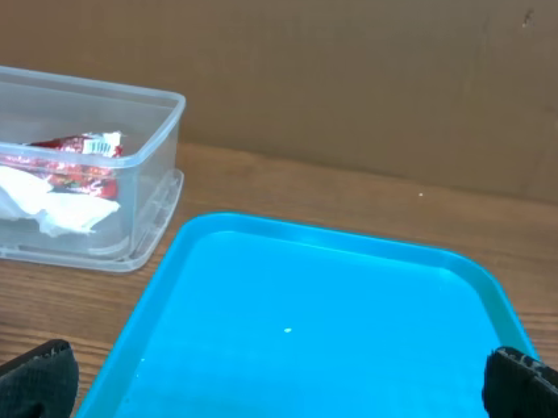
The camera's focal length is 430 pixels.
**Is the separation between the tray @ (312, 335) and the tool tip below 400 mm? True or false?**
true

**Is the separation between the red snack wrapper and the tool tip below 200 mm? True or false?**
false

